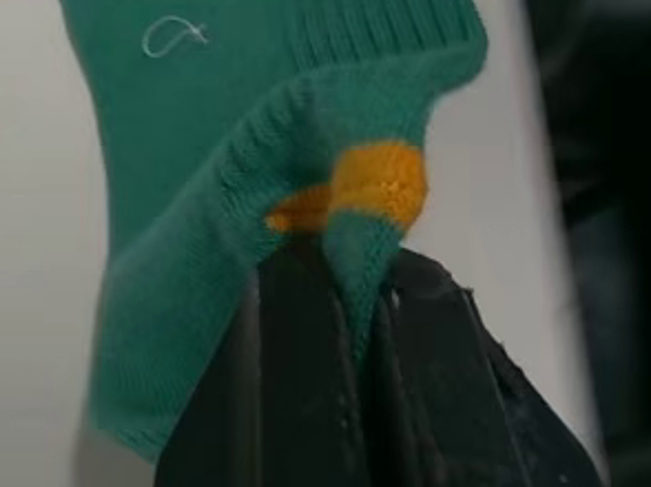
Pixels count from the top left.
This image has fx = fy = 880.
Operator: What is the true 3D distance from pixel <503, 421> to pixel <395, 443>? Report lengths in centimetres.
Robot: Approx. 0.8 centimetres.
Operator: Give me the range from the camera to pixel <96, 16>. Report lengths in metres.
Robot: Approx. 0.177 metres.
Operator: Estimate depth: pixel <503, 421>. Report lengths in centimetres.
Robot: Approx. 6.8 centimetres.
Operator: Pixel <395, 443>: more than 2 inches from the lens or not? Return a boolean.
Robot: True
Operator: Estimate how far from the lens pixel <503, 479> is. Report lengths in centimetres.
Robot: Approx. 6.4 centimetres.
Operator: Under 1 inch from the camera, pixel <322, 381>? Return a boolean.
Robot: False
